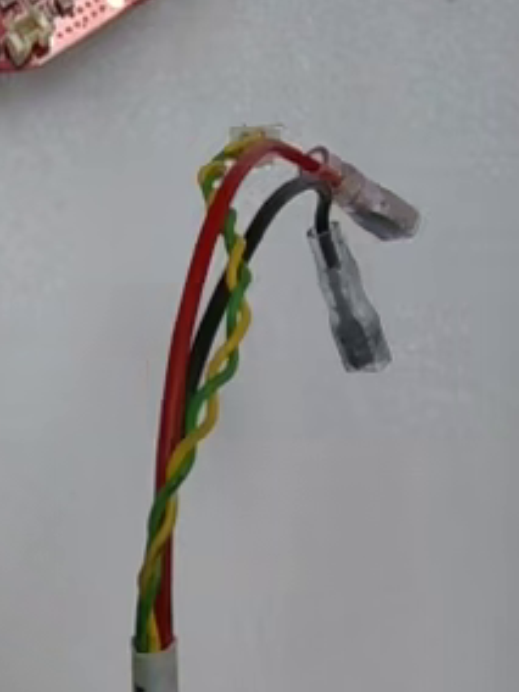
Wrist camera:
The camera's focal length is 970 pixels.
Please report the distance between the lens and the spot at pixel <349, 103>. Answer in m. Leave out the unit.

0.210

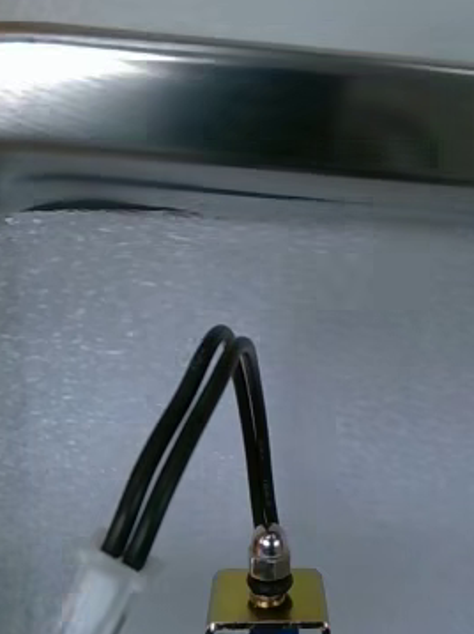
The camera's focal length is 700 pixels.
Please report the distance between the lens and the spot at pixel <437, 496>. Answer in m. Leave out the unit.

0.117

